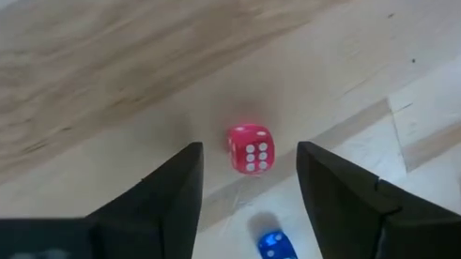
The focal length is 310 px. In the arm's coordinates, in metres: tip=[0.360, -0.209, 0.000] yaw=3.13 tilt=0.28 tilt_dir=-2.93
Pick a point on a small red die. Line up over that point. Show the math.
Small red die: at (251, 149)
Going straight down, the gripper lands at: (254, 153)
Offset right in the image ≈ -0.002 m
Offset up in the image ≈ 0.004 m
Image right, in the arm's axes = (cos(yaw), sin(yaw)) = (cos(3.13), sin(3.13)) = (-1.000, 0.012)
Image up, in the arm's axes = (-sin(yaw), cos(yaw)) = (-0.012, -1.000)
Move = offset right * image right + offset up * image up = -0.002 * (-1.000, 0.012) + 0.004 * (-0.012, -1.000) = (0.002, -0.004) m
Target = tip + move = (0.360, -0.209) + (0.002, -0.004) = (0.362, -0.213) m
Distance to move = sqrt(0.002^2 + (-0.004)^2) = 0.004 m
Lined up already (within 0.02 m)? 0.004 < 0.02, so yes
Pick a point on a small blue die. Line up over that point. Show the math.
Small blue die: at (273, 248)
Going straight down, the gripper lands at: (254, 153)
Offset right in the image ≈ 0.011 m
Offset up in the image ≈ -0.046 m
Image right, in the arm's axes = (cos(yaw), sin(yaw)) = (cos(3.13), sin(3.13)) = (-1.000, 0.012)
Image up, in the arm's axes = (-sin(yaw), cos(yaw)) = (-0.012, -1.000)
Move = offset right * image right + offset up * image up = 0.011 * (-1.000, 0.012) + (-0.046) * (-0.012, -1.000) = (-0.010, 0.046) m
Target = tip + move = (0.360, -0.209) + (-0.010, 0.046) = (0.350, -0.163) m
Distance to move = sqrt((-0.010)^2 + 0.046^2) = 0.047 m
Lined up already (within 0.02 m)? 0.047 >= 0.02, so no
